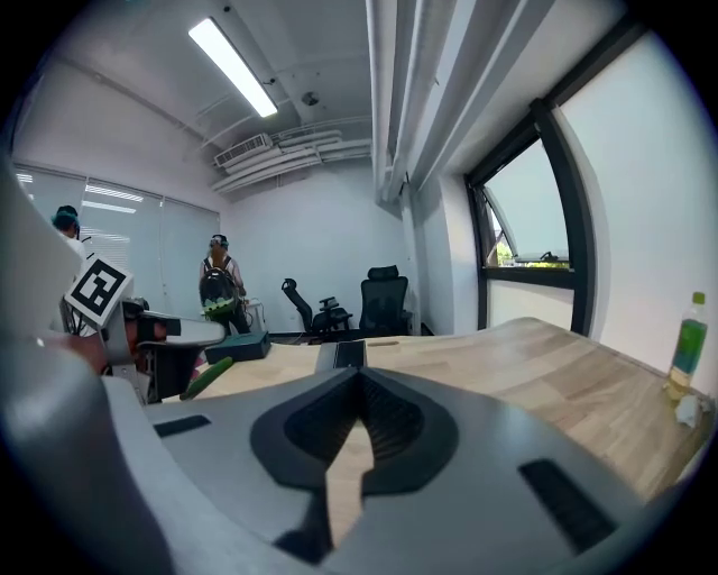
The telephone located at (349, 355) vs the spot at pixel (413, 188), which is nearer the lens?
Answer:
the telephone located at (349, 355)
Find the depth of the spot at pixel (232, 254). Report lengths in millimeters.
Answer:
2536 mm
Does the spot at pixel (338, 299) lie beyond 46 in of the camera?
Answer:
yep
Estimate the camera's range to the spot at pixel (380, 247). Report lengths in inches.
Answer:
92.1 in
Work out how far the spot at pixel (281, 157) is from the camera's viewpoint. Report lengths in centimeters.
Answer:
188.3 cm
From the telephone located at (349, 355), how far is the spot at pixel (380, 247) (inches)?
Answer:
83.0 in
